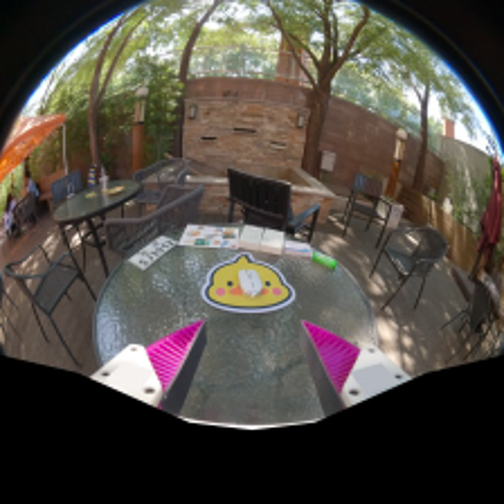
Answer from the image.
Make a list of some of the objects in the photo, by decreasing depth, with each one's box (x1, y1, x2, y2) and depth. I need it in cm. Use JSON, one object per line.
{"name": "lamp post", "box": [133, 86, 148, 173], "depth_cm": 261.5}
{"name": "lamp post", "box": [385, 128, 407, 198], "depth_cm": 257.7}
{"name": "black metal chair", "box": [342, 173, 392, 248], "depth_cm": 235.0}
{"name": "black metal chair", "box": [227, 169, 320, 243], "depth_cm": 119.4}
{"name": "black metal chair", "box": [104, 187, 205, 259], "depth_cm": 91.8}
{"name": "open book", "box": [238, 225, 286, 254], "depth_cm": 69.0}
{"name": "white printed sign", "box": [128, 236, 178, 270], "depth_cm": 62.3}
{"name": "white computer mouse", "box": [238, 270, 263, 297], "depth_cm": 50.7}
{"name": "yellow chick mouse pad", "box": [200, 254, 295, 313], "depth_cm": 49.6}
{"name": "round glass table", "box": [94, 245, 376, 428], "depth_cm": 33.5}

